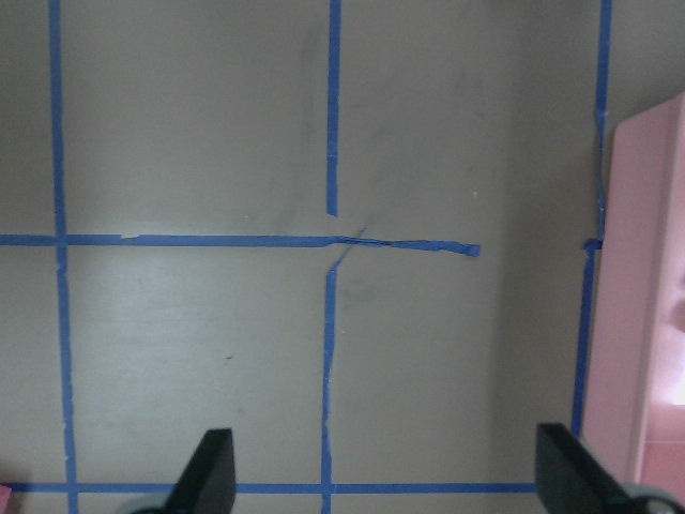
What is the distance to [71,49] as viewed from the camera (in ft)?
1.416

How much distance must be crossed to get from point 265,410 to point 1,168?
1.067 feet

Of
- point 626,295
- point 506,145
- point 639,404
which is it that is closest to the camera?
point 639,404

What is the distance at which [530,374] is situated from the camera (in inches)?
18.63

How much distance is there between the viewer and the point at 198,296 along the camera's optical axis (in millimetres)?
459

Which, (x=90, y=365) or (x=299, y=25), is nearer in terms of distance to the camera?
(x=299, y=25)

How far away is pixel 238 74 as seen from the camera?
436mm

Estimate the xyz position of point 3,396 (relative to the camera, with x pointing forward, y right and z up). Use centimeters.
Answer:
(46.8, -32.2, -13.1)

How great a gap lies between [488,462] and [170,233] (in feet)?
1.221

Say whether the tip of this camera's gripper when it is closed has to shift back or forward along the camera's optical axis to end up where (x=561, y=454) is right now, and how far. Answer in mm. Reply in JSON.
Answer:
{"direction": "back", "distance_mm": 33}

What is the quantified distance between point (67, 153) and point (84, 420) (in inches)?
9.82

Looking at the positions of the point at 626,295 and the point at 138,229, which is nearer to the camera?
the point at 626,295

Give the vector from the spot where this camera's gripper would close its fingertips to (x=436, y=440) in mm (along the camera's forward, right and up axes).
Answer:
(319, 77, -118)

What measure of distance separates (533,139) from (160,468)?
46.7cm

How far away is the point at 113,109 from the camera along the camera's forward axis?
1.437 feet

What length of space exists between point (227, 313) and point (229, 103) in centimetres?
18.9

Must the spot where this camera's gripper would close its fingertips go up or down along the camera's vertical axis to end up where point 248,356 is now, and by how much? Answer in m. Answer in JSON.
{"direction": "down", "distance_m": 0.034}

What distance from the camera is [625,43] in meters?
0.438

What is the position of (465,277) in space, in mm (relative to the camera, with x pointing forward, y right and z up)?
(461, 112, -18)

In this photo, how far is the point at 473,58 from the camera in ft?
1.437

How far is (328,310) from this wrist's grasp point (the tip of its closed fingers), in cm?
30.4

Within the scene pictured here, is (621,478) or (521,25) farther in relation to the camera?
(521,25)

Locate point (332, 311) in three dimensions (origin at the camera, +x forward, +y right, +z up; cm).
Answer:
(46.3, -1.1, -4.9)

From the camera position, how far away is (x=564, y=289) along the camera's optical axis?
464 mm

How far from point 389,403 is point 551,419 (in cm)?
15.8

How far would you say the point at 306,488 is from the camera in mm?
483

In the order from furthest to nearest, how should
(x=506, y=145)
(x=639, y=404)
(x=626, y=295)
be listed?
1. (x=506, y=145)
2. (x=626, y=295)
3. (x=639, y=404)
